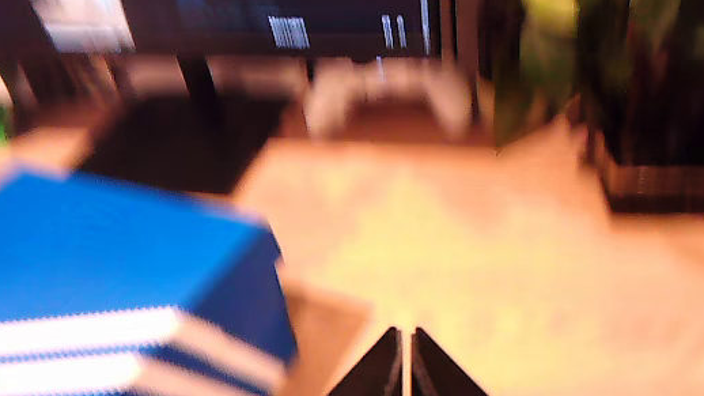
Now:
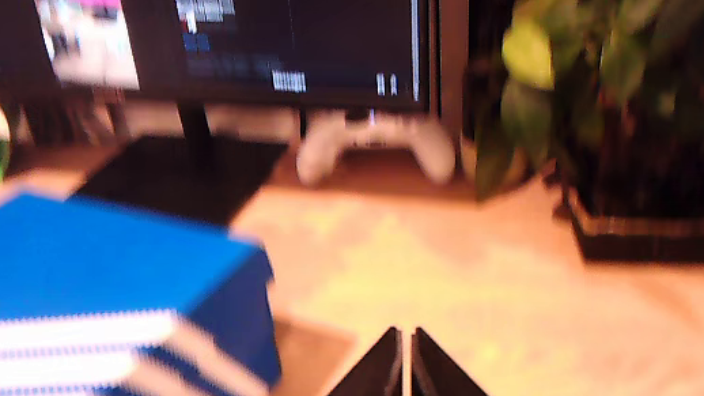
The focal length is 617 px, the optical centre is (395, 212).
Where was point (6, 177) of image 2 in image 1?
[11, 138]
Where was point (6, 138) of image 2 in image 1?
[5, 101]
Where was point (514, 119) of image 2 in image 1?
[534, 60]
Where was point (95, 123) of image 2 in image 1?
[97, 77]
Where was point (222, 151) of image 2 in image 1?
[227, 103]
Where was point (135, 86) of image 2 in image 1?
[129, 42]
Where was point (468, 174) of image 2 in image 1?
[485, 122]
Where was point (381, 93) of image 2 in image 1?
[388, 37]
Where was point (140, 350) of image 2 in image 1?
[147, 349]
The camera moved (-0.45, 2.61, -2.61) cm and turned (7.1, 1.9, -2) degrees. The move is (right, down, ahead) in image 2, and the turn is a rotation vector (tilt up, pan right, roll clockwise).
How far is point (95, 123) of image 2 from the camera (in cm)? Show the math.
Match in image 1: (97, 77)
Lens distortion: small
Without the rotation = (97, 77) rotated by (-7.1, -1.9, 2) degrees = (81, 143)
Disparity in y = 143 − 123 = 20 px
Pixels from centre = 143 − 212 = -69 px
Depth = (focal length × move down − pixels from centre × move ahead) ÷ disparity = (617 × 2.61 − (-69) × (-2.61)) ÷ 20 = (1610.37 − 180.09) ÷ 20 = 1430.28 ÷ 20 = 71.5 cm
